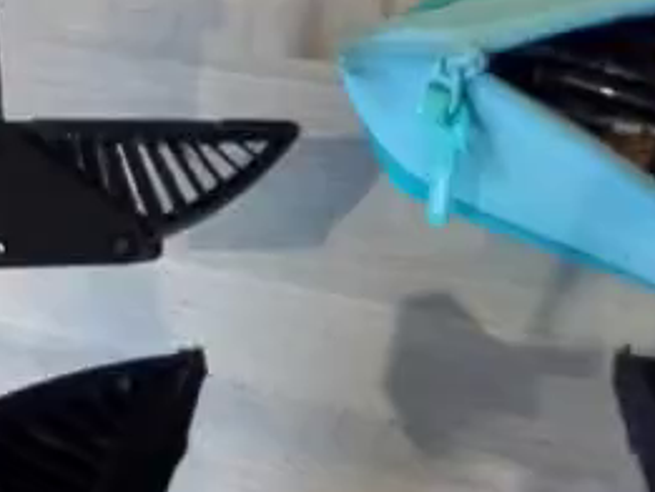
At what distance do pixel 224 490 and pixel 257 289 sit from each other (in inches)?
3.50

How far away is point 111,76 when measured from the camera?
41.7cm

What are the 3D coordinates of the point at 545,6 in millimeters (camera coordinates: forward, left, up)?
(248, -59, 65)

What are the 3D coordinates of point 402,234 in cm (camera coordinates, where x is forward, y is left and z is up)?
(36.3, -3.0, 0.4)

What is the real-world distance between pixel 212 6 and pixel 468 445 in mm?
211

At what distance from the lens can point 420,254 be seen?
0.36 metres

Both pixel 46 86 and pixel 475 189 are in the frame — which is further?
pixel 46 86

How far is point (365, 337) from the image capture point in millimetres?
370

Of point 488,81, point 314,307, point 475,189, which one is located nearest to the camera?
point 488,81

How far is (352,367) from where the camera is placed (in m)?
0.37

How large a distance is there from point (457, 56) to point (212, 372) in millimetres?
200

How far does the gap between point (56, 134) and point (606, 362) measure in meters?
0.20

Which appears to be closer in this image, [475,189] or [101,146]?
[101,146]

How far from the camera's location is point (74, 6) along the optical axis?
425 mm

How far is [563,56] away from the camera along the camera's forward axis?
29.2cm

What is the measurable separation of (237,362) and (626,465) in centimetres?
16.5

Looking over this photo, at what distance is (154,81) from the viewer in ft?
1.34

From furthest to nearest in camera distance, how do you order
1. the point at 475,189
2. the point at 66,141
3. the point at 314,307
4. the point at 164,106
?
the point at 164,106 → the point at 314,307 → the point at 475,189 → the point at 66,141

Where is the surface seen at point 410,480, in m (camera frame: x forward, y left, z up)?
(0.363, -0.033, -0.094)

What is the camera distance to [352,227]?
0.37 meters

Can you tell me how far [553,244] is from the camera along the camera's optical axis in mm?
321

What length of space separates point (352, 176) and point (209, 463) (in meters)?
0.14

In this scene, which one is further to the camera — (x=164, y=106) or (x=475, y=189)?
(x=164, y=106)
